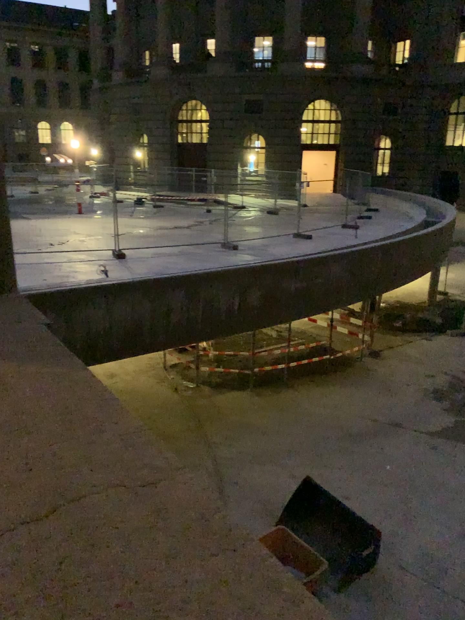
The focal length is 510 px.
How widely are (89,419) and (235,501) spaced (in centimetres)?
34

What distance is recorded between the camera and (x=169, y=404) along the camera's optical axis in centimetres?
112

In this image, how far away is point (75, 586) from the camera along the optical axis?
598mm

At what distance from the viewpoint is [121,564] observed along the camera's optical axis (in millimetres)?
624

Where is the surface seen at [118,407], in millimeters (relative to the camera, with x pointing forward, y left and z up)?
(1034, 227, -209)

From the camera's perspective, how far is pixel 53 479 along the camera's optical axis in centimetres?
78

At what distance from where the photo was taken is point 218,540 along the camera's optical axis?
26.6 inches

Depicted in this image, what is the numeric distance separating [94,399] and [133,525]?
40 centimetres

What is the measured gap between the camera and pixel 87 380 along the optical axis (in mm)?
1140

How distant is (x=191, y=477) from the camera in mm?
811

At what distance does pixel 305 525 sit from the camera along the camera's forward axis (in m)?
0.70

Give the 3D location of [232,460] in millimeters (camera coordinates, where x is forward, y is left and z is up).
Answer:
(910, -2, -278)

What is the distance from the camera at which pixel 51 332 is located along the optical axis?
146 cm

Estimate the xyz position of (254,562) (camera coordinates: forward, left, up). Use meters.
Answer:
(0.64, -0.03, -0.32)
